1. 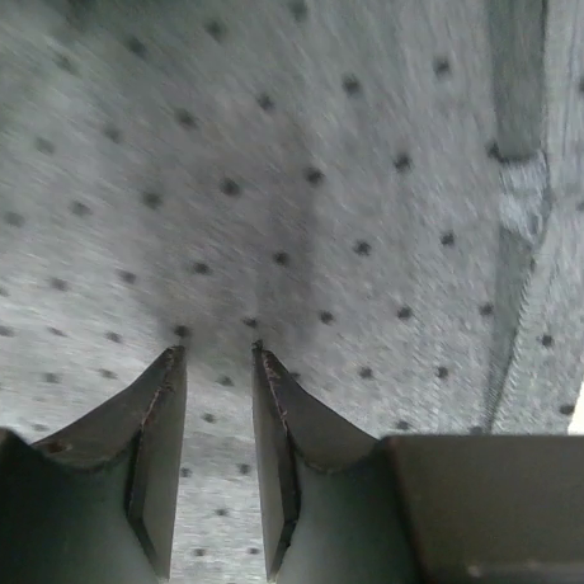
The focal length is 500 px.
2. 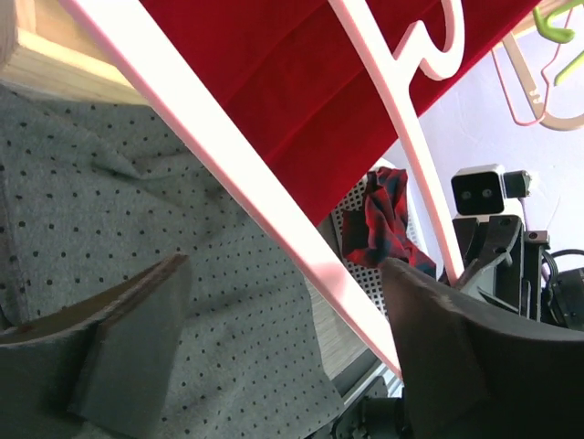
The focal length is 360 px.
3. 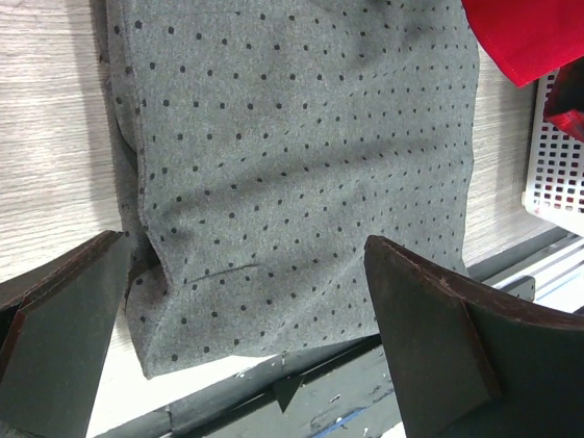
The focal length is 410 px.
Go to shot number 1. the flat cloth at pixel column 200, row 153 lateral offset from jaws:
4 millimetres to the left.
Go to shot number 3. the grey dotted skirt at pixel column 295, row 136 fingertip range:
179 millimetres.
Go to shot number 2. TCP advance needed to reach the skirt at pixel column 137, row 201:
151 millimetres.
